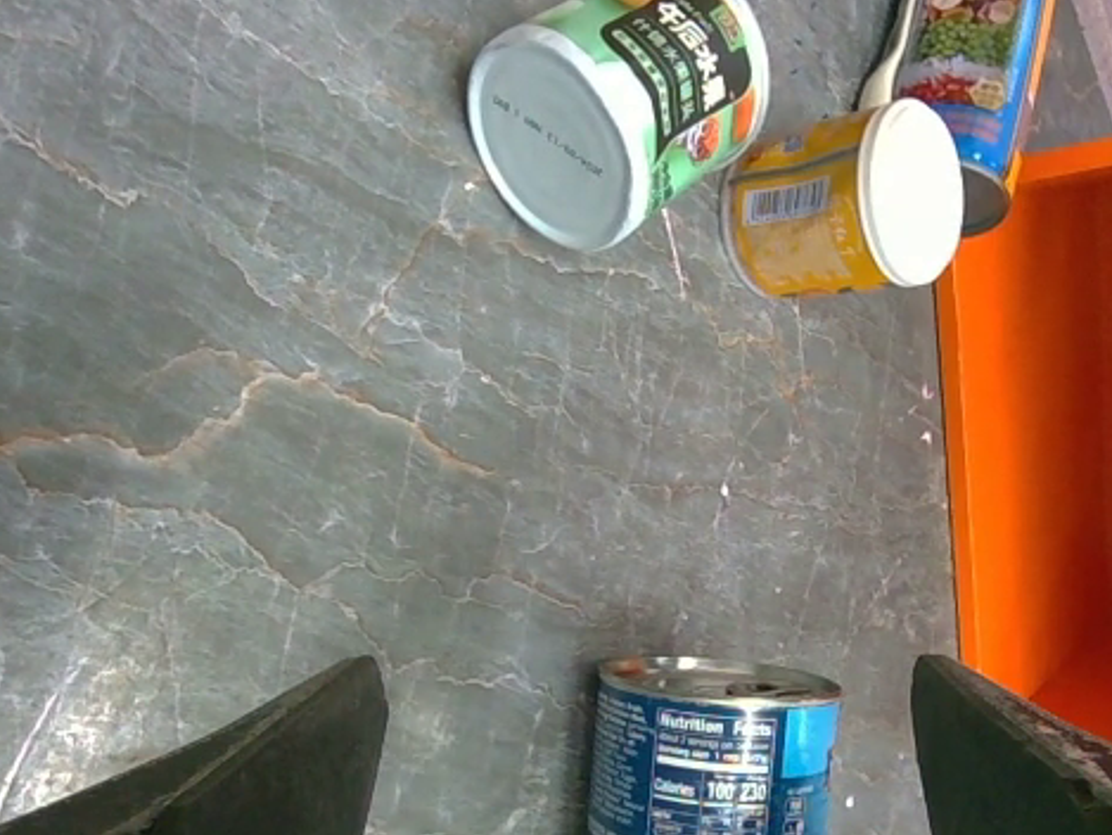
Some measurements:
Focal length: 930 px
To line the yellow white-lidded can @ (850, 205) up vertically with the green can @ (624, 96) in the picture, must the yellow white-lidded can @ (850, 205) slide to the right?
no

Would moving the yellow white-lidded can @ (850, 205) rightward in the camera view bring it horizontally closer to the green can @ (624, 96)?
no

